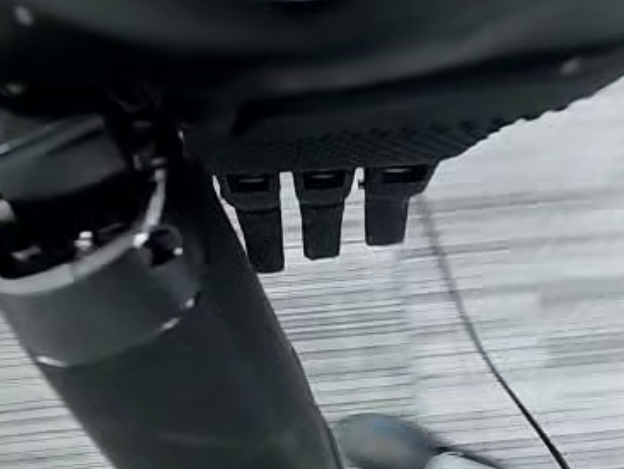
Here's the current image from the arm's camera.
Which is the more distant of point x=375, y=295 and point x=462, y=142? point x=375, y=295
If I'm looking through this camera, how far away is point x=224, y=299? ~7.3 centimetres
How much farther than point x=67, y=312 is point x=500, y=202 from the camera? ~57.2 centimetres
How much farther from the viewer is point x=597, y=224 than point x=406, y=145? ~55.6 centimetres
